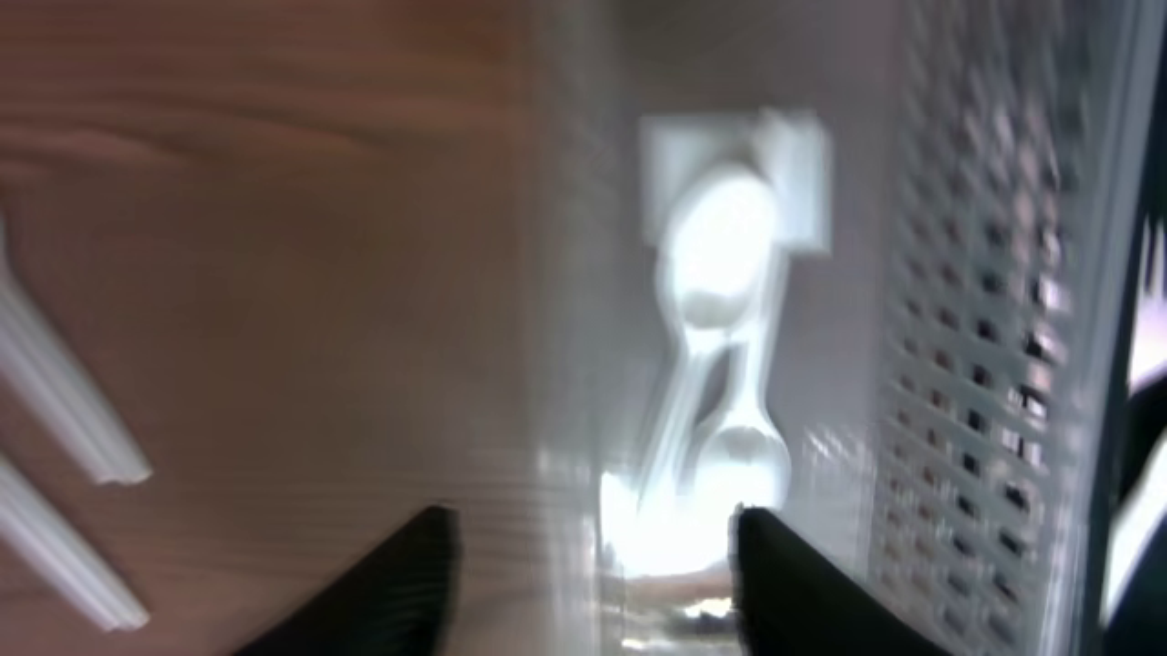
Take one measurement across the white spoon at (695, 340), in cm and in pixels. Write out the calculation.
True span ~ 13.8 cm
Edges: (659, 507), (735, 165)
Apparent span = sqrt((735 - 659)**2 + (507 - 165)**2) = 350 px
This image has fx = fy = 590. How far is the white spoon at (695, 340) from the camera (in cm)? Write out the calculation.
Depth = focal length * true span / apparent span = 590 * 13.8 / 350 = 23.3 cm
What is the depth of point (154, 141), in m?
0.226
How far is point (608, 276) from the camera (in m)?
0.227
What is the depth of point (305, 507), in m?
0.255
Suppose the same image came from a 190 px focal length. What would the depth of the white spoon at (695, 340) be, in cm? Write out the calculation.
Depth = focal length * true span / apparent span = 190 * 13.8 / 350 = 7.5 cm
